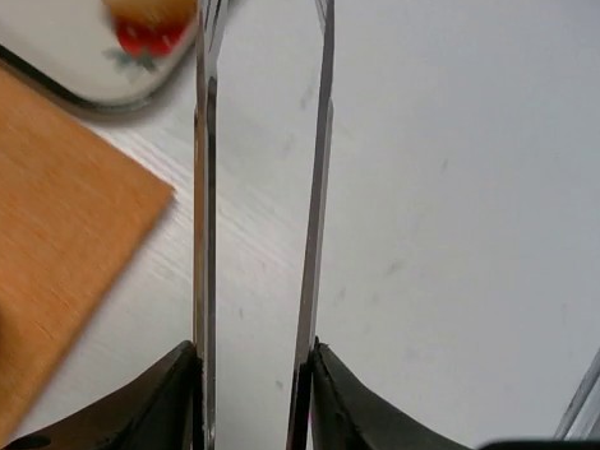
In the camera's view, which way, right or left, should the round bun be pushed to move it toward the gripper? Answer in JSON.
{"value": "right"}
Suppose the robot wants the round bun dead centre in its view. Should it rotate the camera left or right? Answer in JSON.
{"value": "left"}
